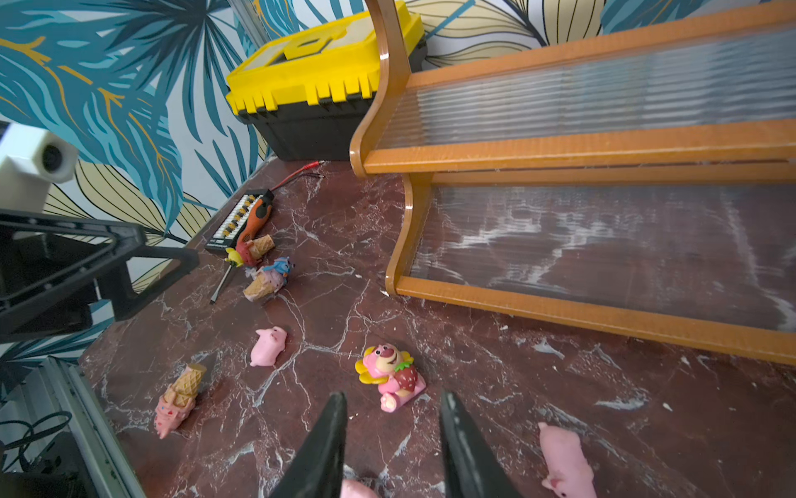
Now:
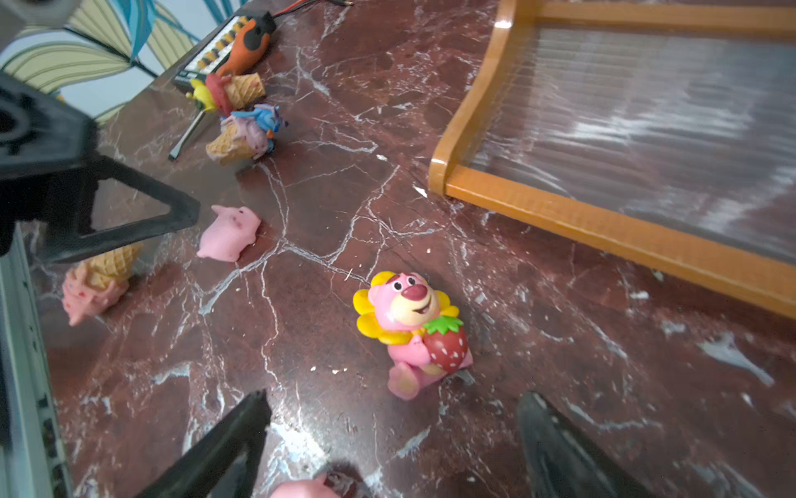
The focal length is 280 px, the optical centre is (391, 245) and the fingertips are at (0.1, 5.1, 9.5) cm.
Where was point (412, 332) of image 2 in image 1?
[388, 375]
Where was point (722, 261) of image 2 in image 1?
[524, 303]
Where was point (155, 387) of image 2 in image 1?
[229, 466]
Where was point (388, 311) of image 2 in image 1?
[375, 367]
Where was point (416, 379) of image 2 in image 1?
[395, 401]
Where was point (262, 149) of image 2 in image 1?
[280, 285]
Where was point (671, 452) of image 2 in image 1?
[527, 405]
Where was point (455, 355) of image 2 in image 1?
[410, 379]
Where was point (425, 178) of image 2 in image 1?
[385, 285]
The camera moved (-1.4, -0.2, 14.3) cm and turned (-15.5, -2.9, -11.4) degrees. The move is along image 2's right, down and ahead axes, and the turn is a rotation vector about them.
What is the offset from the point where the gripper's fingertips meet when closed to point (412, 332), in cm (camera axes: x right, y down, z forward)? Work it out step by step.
Match in image 1: (388, 375)
Lens distortion: small, but non-square pixels can throw off triangulation
Estimated depth: about 14.2 cm
Right of the camera: about 1.1 cm
Down from the camera: about 4.1 cm
Offset = (right, down, depth) - fingertips = (1.1, 4.1, 14.2) - (0.1, 5.1, 9.5) = (1.0, -1.0, 4.7) cm
Would closing now pinch that exact spot? no
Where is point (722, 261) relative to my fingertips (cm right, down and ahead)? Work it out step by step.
Match in image 1: (524, 303)
Lens distortion: small
Corrected for the turn = (524, 303) rotated by (15.5, 2.9, 11.4) degrees = (531, 254)
Disparity in x = 531 - 722 = -191 px
Pixels from centre = 531 - 391 = 140 px
Depth = (focal length * move right - pixels from centre * move ahead) / disparity = (280 * (-1.4) - 140 * 14.3) / (-191) = (-392 - 2002) / (-191) = -2394 / (-191) = 12.5 cm
Right of the camera = (x - centre x) * depth / focal length = (722 - 391) * 12.5 / 280 = 14.8 cm
Down from the camera = (y - centre y) * depth / focal length = (261 - 245) * 12.5 / 280 = 0.7 cm
Offset = (right, down, depth) - fingertips = (14.8, 0.7, 12.5) - (0.1, 5.1, 9.5) = (14.7, -4.4, 3.0) cm
Would closing now pinch that exact spot? no
